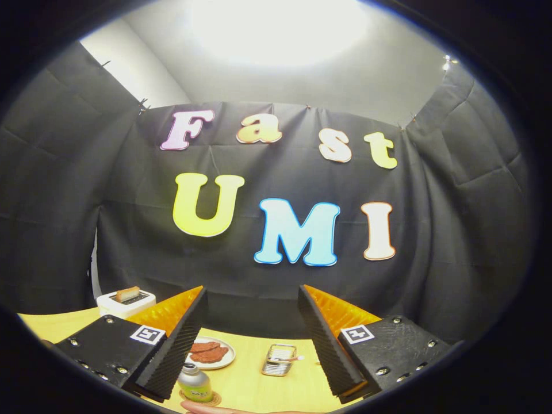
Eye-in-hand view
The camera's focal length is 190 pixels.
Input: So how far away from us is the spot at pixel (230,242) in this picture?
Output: 73.1 centimetres
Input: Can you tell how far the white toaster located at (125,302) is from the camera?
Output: 36.1 centimetres
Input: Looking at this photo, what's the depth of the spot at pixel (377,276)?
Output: 68.4 centimetres
